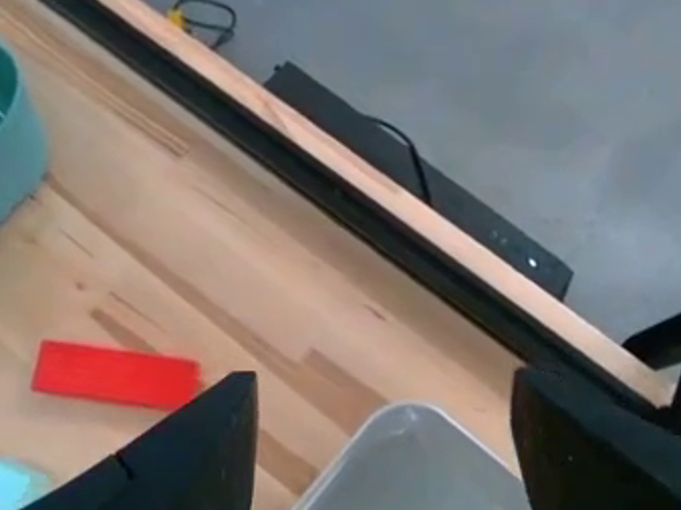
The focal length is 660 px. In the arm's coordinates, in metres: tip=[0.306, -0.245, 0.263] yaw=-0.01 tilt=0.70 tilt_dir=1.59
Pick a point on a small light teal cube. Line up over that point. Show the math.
Small light teal cube: at (7, 484)
Where the gripper would land: (362, 479)
Gap right in the picture ≈ -0.185 m
Gap up in the picture ≈ -0.005 m
Picture right, in the arm's axes = (cos(yaw), sin(yaw)) = (cos(-0.01), sin(-0.01)) = (1.000, -0.010)
Picture up, in the arm's axes = (-sin(yaw), cos(yaw)) = (0.010, 1.000)
Move = gap right * picture right + gap up * picture up = -0.185 * (1.000, -0.010) + (-0.005) * (0.010, 1.000) = (-0.185, -0.003) m
Target = tip + move = (0.306, -0.245) + (-0.185, -0.003) = (0.121, -0.248) m
Length of the move = sqrt((-0.185)^2 + (-0.003)^2) = 0.185 m
Lined up already (within 0.02 m)? 0.185 >= 0.02, so no
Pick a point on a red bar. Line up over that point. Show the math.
Red bar: at (83, 371)
Where the gripper would land: (362, 479)
Gap right in the picture ≈ -0.159 m
Gap up in the picture ≈ 0.057 m
Picture right, in the arm's axes = (cos(yaw), sin(yaw)) = (cos(-0.01), sin(-0.01)) = (1.000, -0.010)
Picture up, in the arm's axes = (-sin(yaw), cos(yaw)) = (0.010, 1.000)
Move = gap right * picture right + gap up * picture up = -0.159 * (1.000, -0.010) + 0.057 * (0.010, 1.000) = (-0.158, 0.059) m
Target = tip + move = (0.306, -0.245) + (-0.158, 0.059) = (0.148, -0.186) m
Length of the move = sqrt((-0.158)^2 + 0.059^2) = 0.169 m
Lined up already (within 0.02 m)? 0.169 >= 0.02, so no
